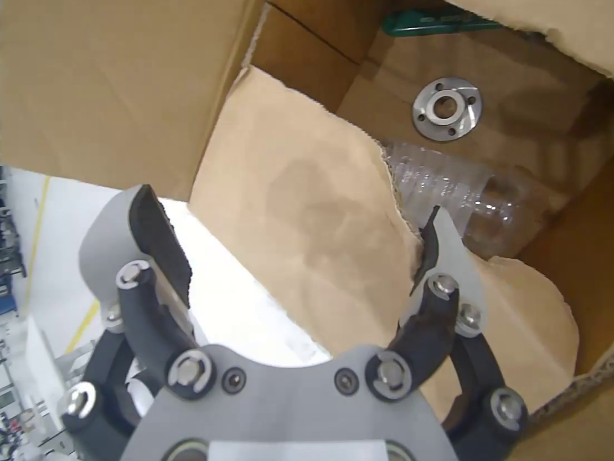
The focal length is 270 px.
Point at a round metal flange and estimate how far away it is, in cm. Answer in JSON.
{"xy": [447, 108], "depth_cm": 23.9}
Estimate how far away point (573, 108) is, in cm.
19.1
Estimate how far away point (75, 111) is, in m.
0.154
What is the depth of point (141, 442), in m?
0.049
